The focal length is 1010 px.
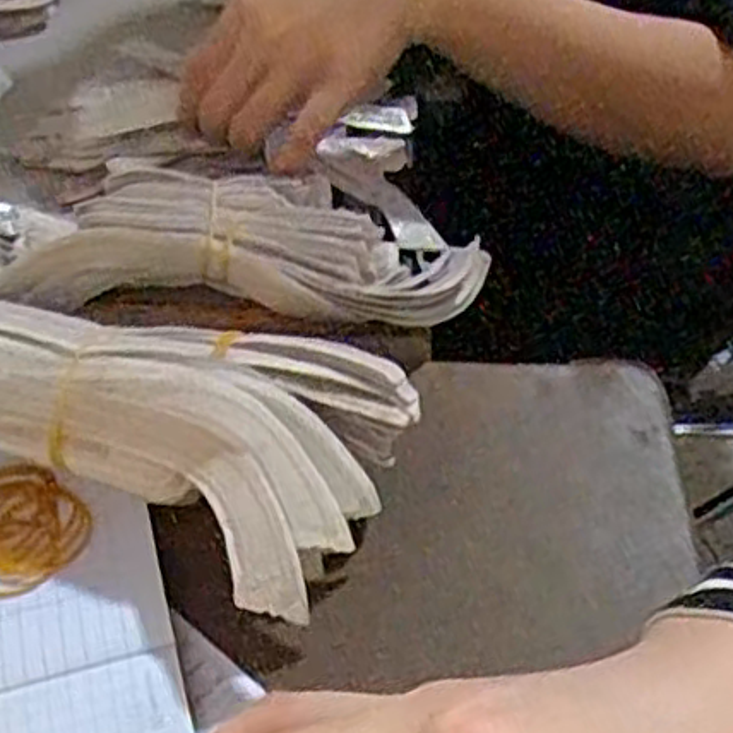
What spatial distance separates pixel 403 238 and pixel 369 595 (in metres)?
0.203

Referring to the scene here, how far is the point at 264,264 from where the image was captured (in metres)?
0.484

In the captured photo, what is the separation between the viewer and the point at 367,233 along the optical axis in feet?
1.636

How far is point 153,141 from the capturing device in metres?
0.570

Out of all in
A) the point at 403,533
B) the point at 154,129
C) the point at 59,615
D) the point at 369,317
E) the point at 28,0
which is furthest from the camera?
the point at 28,0

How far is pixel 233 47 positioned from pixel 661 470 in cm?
29.7

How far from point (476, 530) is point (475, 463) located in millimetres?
35

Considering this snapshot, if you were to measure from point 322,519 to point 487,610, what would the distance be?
0.086 meters

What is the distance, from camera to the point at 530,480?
0.466 meters

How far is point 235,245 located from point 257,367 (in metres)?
0.088

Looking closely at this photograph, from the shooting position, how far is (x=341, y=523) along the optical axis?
396 millimetres

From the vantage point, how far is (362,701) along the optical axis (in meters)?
0.259

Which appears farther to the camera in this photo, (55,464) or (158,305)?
(158,305)

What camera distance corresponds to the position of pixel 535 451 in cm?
47.6

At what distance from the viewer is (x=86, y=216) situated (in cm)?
48.4

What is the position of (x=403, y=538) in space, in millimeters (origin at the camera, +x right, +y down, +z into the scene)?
(16, 75, 446)

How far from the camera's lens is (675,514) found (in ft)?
1.466

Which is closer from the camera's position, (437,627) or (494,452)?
(437,627)

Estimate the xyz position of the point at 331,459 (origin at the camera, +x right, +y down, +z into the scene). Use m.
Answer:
(-0.014, 0.038, 0.411)

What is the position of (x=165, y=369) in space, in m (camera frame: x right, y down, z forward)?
(-0.084, 0.001, 0.414)

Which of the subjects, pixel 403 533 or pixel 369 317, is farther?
pixel 369 317

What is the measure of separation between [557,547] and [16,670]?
230 mm

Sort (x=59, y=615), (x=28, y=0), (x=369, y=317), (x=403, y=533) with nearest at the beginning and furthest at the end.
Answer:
(x=59, y=615) < (x=403, y=533) < (x=369, y=317) < (x=28, y=0)
